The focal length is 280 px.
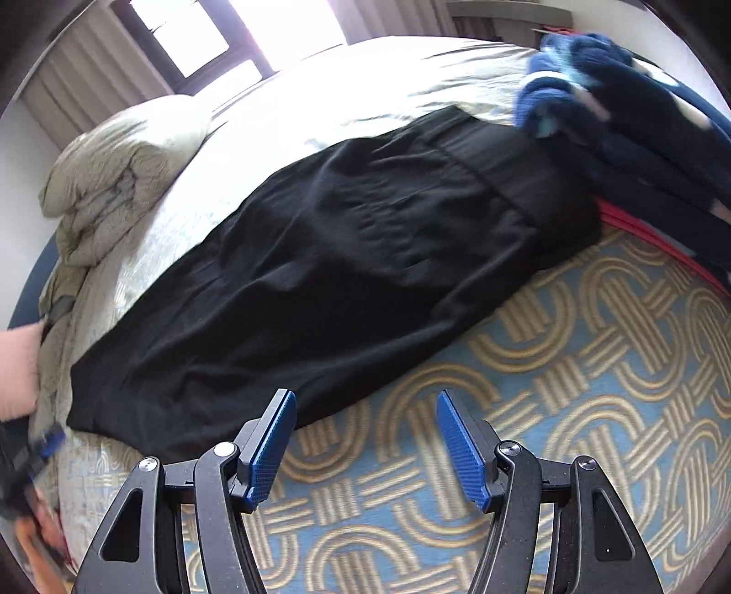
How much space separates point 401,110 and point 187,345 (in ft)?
1.141

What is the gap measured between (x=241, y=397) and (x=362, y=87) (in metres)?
0.514

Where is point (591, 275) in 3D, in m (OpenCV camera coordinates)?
(0.134, -0.027, 0.129)

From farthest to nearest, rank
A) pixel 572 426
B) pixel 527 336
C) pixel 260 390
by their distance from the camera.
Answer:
pixel 260 390
pixel 527 336
pixel 572 426

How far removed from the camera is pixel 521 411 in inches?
4.62

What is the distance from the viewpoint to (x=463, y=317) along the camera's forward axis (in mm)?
135

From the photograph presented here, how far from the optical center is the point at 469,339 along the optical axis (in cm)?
14.3

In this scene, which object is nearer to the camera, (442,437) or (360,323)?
(442,437)

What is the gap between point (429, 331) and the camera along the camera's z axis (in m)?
0.136

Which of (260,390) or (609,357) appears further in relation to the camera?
(260,390)

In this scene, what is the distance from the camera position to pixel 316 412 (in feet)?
0.481

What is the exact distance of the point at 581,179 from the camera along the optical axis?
115 mm

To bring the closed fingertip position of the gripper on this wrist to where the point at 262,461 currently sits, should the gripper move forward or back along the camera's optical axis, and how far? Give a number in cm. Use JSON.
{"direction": "back", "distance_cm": 5.6}

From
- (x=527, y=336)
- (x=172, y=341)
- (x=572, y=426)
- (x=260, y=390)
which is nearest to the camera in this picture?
(x=572, y=426)

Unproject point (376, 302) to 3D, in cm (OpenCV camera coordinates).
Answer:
(0.4, -1.0, 15.3)

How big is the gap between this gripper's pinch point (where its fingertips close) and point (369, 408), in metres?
0.018

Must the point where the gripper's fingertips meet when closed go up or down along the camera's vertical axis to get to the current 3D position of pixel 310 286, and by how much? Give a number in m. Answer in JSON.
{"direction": "up", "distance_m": 0.056}

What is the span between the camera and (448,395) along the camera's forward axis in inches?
4.16

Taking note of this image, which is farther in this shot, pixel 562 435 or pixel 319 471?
pixel 319 471

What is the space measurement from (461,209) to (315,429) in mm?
152

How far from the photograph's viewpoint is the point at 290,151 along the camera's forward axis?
319 mm

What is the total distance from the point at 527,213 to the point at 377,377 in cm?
11.8

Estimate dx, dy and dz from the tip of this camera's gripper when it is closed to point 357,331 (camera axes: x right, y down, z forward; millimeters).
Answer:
(-8, -30, 26)

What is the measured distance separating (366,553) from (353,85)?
644 millimetres

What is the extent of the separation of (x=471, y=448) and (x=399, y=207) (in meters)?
0.147

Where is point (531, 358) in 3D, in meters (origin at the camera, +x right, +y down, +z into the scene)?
(0.083, 0.020, 0.126)

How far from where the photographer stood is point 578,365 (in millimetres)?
114
